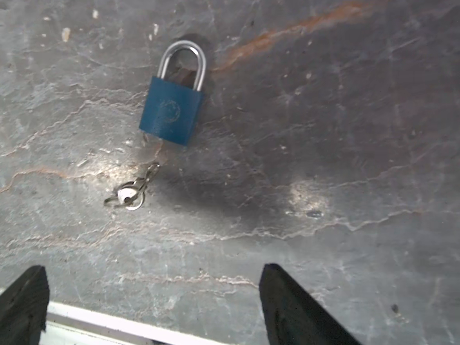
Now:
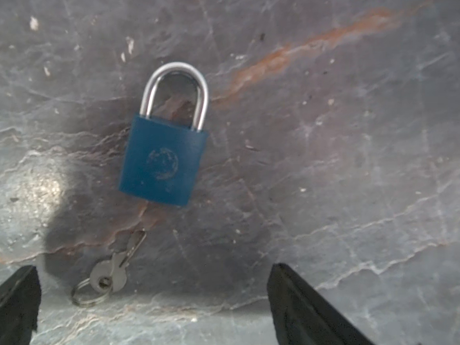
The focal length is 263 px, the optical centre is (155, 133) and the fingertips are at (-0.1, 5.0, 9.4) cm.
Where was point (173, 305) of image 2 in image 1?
[176, 228]
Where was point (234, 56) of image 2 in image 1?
[230, 37]
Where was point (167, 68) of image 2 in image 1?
[177, 45]
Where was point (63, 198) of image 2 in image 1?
[105, 136]
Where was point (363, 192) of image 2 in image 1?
[337, 155]
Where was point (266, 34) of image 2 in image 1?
[255, 21]
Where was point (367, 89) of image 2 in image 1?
[341, 67]
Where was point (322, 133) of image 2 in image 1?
[300, 101]
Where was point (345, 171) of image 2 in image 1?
[321, 135]
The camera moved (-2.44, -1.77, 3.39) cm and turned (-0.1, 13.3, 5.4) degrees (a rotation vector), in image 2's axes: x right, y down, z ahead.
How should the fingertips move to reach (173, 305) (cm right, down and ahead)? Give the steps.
Match in image 1: (176, 228)
Lens distortion: small
Corrected for the turn = (176, 228) rotated by (0.1, -13.3, -5.4) degrees = (124, 228)
Shift in y = 228 - 305 = -77 px
Pixels from centre = 228 - 133 = 95 px
Depth = (focal length × move down - pixels from centre × move ahead) / shift = (263 × (-1.77) - 95 × 3.39) / (-77) = (-465.51 - 322.05) / (-77) = -787.56 / (-77) = 10.2 cm
Right of the camera ≈ 0.7 cm
Down from the camera ≈ 6.2 cm
Offset = (right, down, depth) - fingertips = (0.7, 6.2, 10.2) - (-0.1, 5.0, 9.4) = (0.8, 1.2, 0.8) cm
Is that point where the fingertips would close? maybe
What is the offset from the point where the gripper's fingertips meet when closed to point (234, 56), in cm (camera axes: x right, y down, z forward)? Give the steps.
Match in image 1: (230, 37)
Lens distortion: small
Corrected for the turn = (230, 37) rotated by (0.1, -13.3, -5.4) degrees = (158, 36)
Shift in x = 158 - 234 = -76 px
Pixels from centre = 158 - 155 = 3 px
Depth = (focal length × move right - pixels from centre × move ahead) / shift = (263 × (-2.44) - 3 × 3.39) / (-76) = (-641.72 - 10.17) / (-76) = -651.89 / (-76) = 8.6 cm
Right of the camera = (x - centre x) × depth / focal length = (234 - 155) × 8.6 / 263 = 2.6 cm
Down from the camera = (y - centre y) × depth / focal length = (56 - 133) × 8.6 / 263 = -2.5 cm
Offset = (right, down, depth) - fingertips = (2.6, -2.5, 8.6) - (-0.1, 5.0, 9.4) = (2.7, -7.5, -0.8) cm
Is that point where the fingertips would close? no
